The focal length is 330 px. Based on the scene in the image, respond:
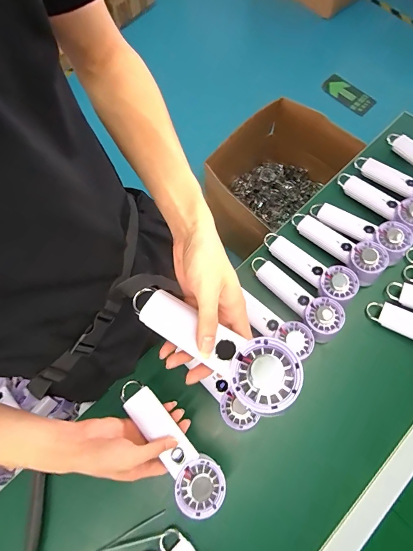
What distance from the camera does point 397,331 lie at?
23.04 inches

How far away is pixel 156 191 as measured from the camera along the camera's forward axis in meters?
0.371

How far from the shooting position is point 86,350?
41.2 cm

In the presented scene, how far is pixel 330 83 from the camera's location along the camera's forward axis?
1.941 meters

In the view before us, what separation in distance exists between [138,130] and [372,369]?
0.599 metres

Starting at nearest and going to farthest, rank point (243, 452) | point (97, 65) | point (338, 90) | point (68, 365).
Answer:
1. point (97, 65)
2. point (68, 365)
3. point (243, 452)
4. point (338, 90)

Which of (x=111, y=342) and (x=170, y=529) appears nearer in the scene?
(x=111, y=342)

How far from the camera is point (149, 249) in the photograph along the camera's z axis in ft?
1.520

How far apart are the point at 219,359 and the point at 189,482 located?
0.224 m

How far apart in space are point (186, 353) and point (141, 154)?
223mm

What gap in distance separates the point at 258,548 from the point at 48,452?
366 millimetres

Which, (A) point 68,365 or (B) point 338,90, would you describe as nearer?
(A) point 68,365

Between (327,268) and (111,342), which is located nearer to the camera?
(111,342)

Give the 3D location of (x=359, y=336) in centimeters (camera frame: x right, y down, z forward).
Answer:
(30.4, 12.1, 65.3)

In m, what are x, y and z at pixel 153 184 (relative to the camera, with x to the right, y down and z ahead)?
(-0.058, -0.103, 0.372)

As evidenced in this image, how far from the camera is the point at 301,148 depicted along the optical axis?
1.334 meters

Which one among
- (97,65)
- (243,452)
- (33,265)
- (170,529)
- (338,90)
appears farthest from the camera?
(338,90)

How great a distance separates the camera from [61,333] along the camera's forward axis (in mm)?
367

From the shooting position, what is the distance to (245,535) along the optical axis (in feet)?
1.769

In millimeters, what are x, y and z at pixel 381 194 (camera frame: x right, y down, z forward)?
(362, -170, 665)

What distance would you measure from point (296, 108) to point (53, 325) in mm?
1177

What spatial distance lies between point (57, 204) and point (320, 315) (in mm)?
443

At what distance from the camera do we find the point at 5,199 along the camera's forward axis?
0.228 meters
